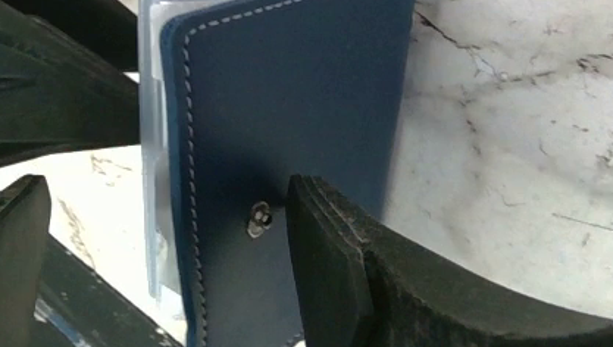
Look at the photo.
<question>how far is the spot at <97, 33> from the spot at <190, 231> in real life
Answer in centimetres. Roughly is fine.</question>
<answer>7 cm</answer>
<question>The spot at <266, 246> and the spot at <578, 155>: distance (centimetres)? Roughly is fine.</question>
<answer>8 cm</answer>
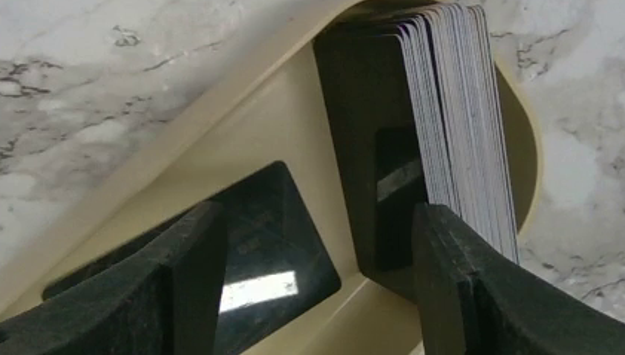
<question>how far is the spot at <15, 207> from the spot at <564, 0> in real life
Answer in centimetres. Roughly is fine.</question>
<answer>22 cm</answer>
<question>The spot at <279, 299> and the spot at <336, 104>: distance (centimetres)? Roughly is fine.</question>
<answer>7 cm</answer>
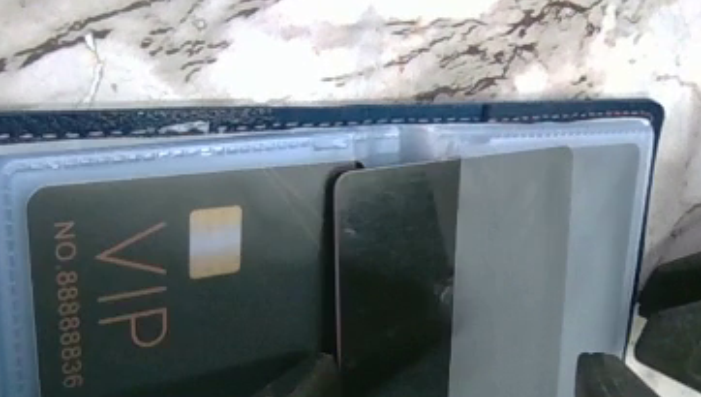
<question>how far is the spot at <74, 45> from the spot at <597, 212> in real life
Answer in centimetres. Roughly is fine.</question>
<answer>11 cm</answer>
<question>The spot at <299, 66> and the spot at <434, 64>: distance (centimetres)? Roughly is fine.</question>
<answer>3 cm</answer>
